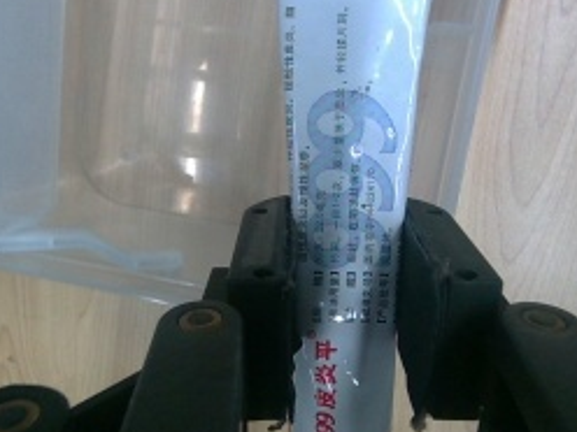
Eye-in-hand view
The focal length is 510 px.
- Is a tube in the frame? (Y/N)
- Y
